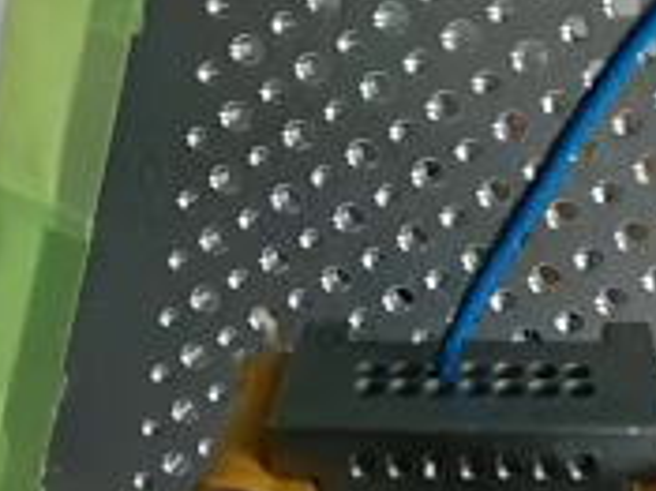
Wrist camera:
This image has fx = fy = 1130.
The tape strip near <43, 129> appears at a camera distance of 14 in.
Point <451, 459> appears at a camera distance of 5 in.
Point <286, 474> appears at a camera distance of 5 in.
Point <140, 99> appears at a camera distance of 14 in.
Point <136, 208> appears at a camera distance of 14 in.
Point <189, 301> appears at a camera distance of 14 in.
